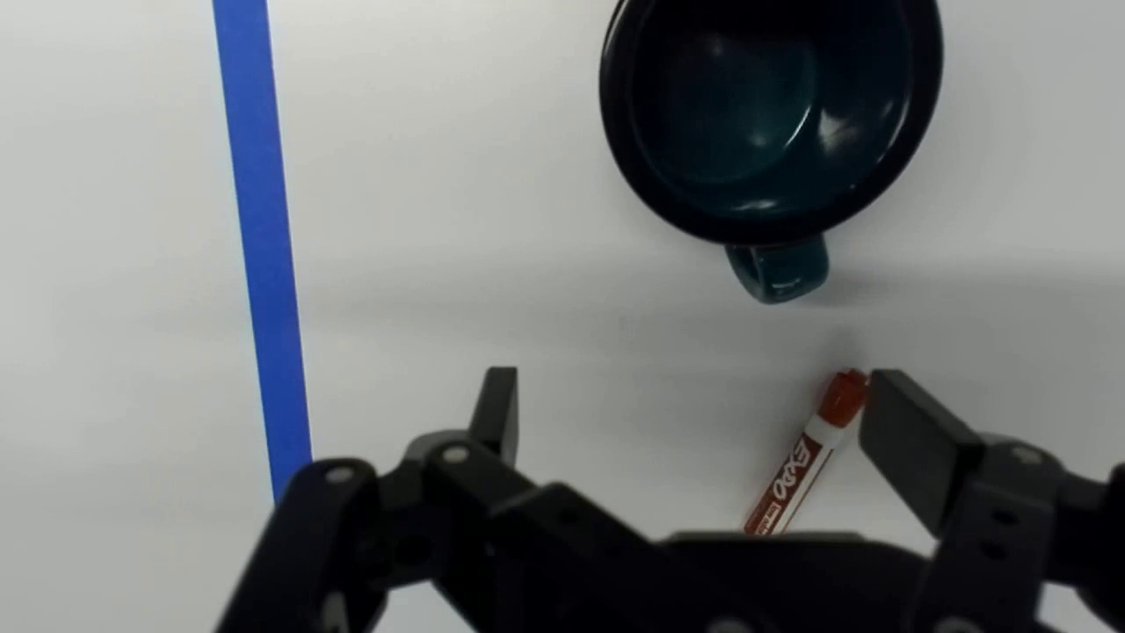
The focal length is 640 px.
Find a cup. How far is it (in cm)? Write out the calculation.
Location: (764, 210)
Opposite edges: (611, 152), (915, 152)
Apparent size = 915 − 611 = 304 px
True size ≈ 9.9 cm
Depth = focal length × true size / apparent size = 640 × 9.9 / 304 = 20.8 cm
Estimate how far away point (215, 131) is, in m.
0.291
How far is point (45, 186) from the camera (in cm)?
30.2
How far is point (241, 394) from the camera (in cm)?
33.4
